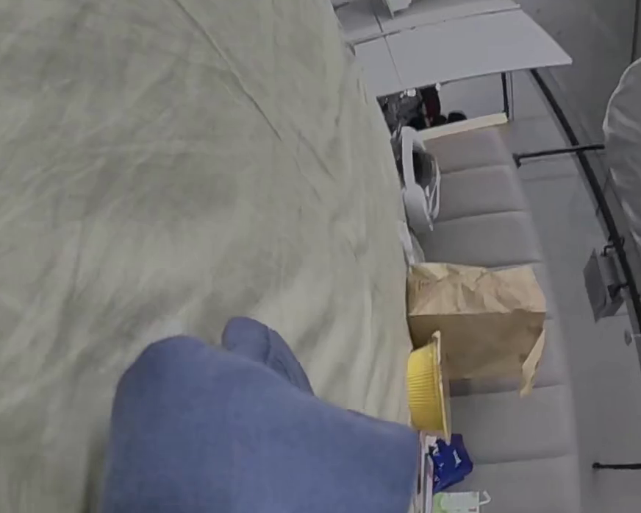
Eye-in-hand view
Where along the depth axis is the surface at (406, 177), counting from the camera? roughly 1.02 m
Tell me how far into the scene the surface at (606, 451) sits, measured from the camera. roughly 4.88 m
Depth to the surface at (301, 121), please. roughly 0.34 m
